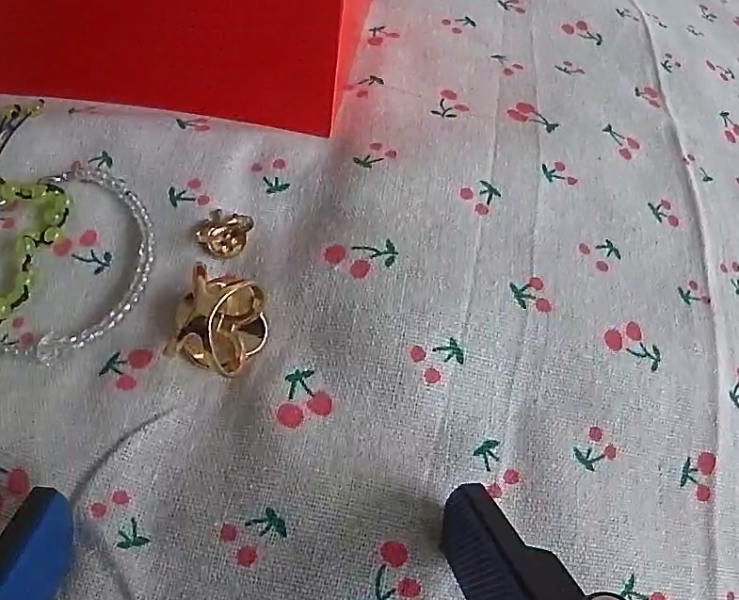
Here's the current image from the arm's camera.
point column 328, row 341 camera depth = 14.1 centimetres.
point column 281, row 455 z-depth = 12.3 centimetres.
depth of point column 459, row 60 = 20.4 centimetres.
